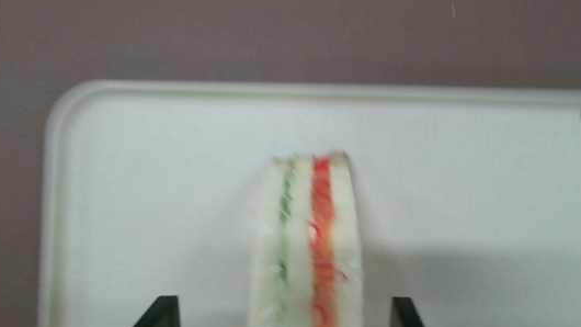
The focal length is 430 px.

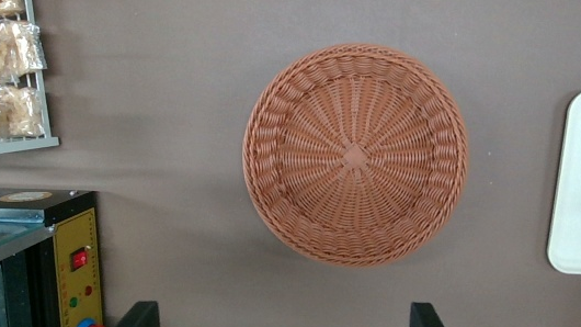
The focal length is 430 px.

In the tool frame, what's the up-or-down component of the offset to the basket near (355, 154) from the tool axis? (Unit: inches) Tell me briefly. 0.2 inches up in the wrist view.
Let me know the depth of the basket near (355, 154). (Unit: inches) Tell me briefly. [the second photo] Roughly 23.7 inches.
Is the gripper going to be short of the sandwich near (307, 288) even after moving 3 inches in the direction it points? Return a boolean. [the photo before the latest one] False
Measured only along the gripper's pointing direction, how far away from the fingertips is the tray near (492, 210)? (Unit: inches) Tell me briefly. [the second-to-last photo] 3.8 inches ahead.
